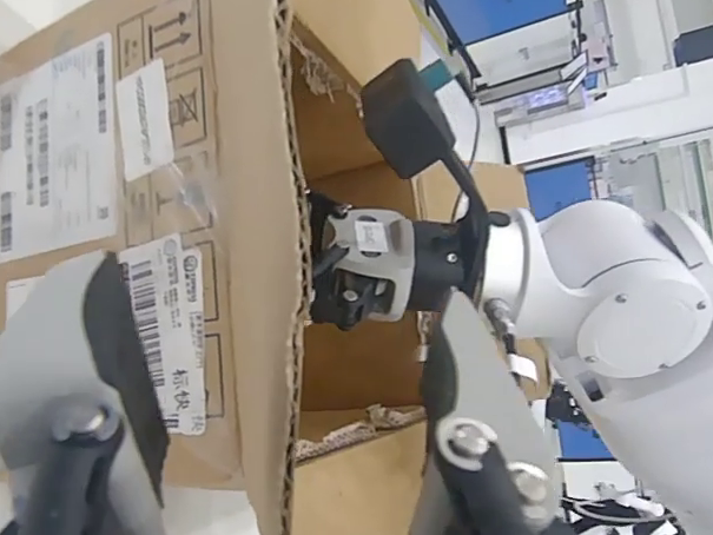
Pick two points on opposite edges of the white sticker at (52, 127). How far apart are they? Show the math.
Real size: about 9.6 cm
Opposite edges: (52, 62), (54, 249)
Size in the image = sqrt((54 - 52)^2 + (249 - 62)^2) = 187 px
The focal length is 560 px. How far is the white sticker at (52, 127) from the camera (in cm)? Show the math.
Depth = focal length * real size / size in the image = 560 * 9.6 / 187 = 28.7 cm
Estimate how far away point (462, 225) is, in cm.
31.8
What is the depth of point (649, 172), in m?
7.244
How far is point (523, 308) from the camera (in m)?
0.313
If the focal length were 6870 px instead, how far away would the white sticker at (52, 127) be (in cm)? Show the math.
Depth = focal length * real size / size in the image = 6870 * 9.6 / 187 = 352.7 cm
